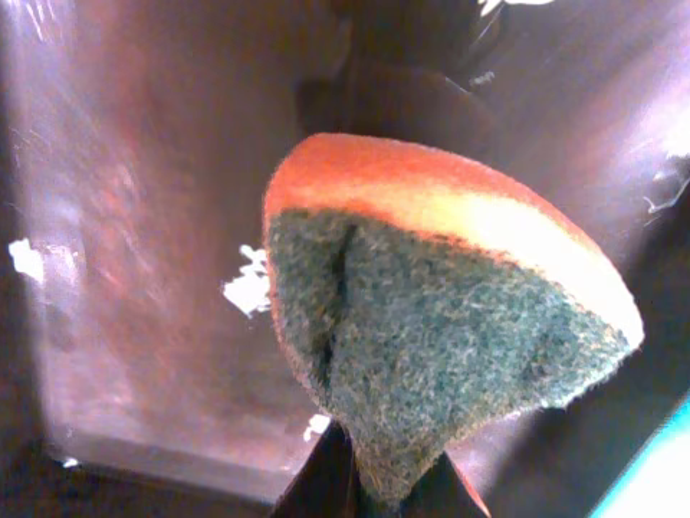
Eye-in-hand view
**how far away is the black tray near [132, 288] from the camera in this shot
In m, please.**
0.145 meters

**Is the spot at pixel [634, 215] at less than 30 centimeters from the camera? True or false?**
true

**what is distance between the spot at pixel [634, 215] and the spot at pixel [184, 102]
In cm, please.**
11.6 centimeters

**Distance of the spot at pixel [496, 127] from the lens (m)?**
0.109 meters

